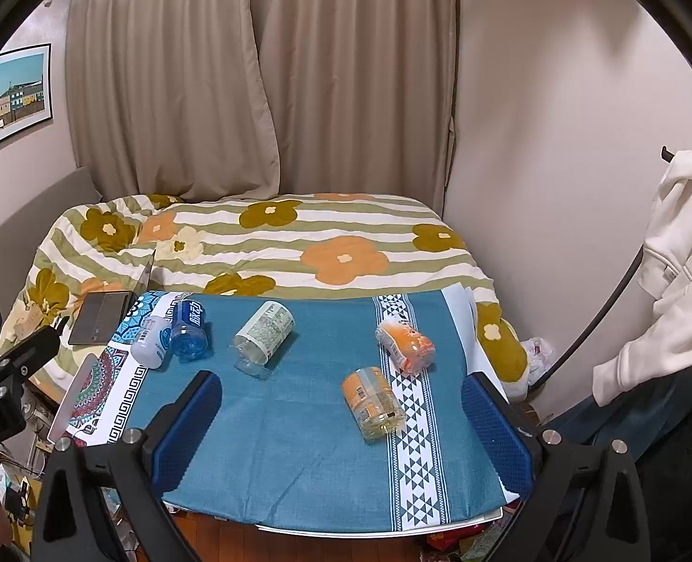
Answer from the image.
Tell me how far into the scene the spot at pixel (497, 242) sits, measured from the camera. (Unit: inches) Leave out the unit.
40.6
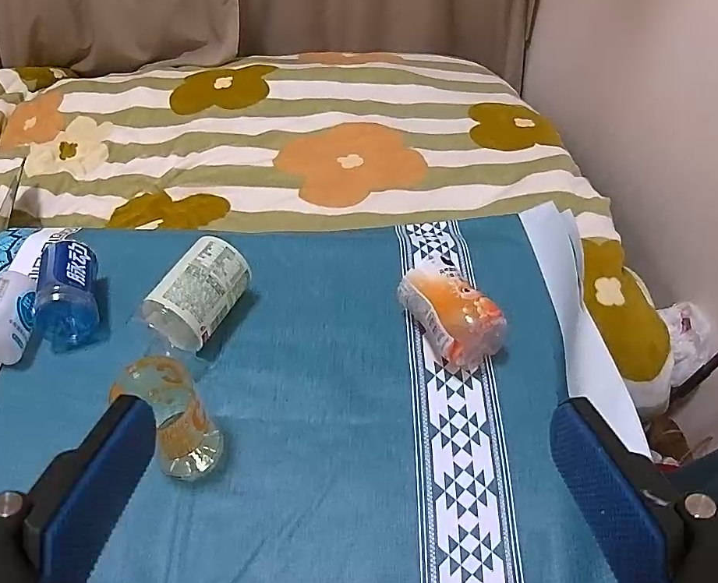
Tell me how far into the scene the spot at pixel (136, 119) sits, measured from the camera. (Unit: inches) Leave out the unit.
40.5
